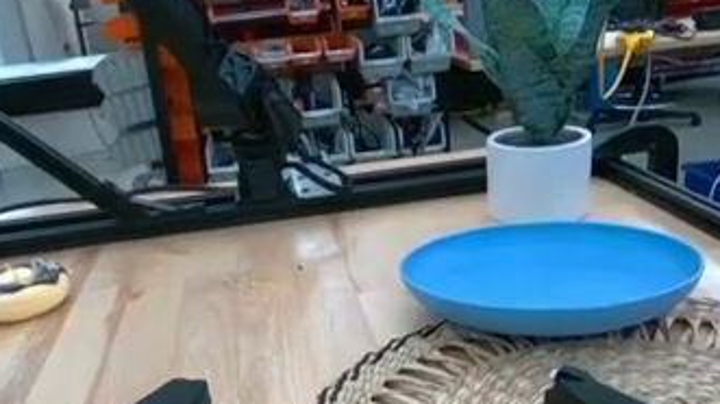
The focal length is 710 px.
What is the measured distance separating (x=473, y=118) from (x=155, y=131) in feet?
4.259

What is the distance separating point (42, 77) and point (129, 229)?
4184mm

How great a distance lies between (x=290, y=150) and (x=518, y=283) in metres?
0.324

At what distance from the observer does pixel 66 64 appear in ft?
14.771

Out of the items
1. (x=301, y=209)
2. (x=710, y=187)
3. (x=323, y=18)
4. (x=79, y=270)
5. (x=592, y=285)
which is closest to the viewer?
(x=592, y=285)

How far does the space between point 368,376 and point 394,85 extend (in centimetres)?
200.7

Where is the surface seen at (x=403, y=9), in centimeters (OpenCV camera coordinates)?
(12.8, -58.5, 225.4)

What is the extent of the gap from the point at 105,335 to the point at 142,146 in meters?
2.480

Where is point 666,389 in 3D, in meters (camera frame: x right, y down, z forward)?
(0.167, 0.103, 0.387)

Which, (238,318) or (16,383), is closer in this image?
(16,383)

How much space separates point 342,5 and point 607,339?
77.09 inches

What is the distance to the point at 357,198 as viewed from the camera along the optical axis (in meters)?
0.767

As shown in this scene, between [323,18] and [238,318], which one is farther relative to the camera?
[323,18]

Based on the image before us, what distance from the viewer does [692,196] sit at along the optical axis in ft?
2.174

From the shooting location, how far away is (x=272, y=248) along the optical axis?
2.189 feet

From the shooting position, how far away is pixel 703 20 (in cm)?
263.4

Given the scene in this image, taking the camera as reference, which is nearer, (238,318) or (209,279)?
(238,318)

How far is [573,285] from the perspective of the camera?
50.7 cm

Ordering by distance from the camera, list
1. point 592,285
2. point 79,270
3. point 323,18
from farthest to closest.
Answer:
point 323,18 → point 79,270 → point 592,285

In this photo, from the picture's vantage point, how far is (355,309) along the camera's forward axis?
52.6cm

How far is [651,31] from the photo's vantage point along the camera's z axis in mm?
2529

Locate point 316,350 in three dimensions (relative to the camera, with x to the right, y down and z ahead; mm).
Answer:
(-30, 101, 470)

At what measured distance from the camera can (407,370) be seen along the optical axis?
0.426 meters
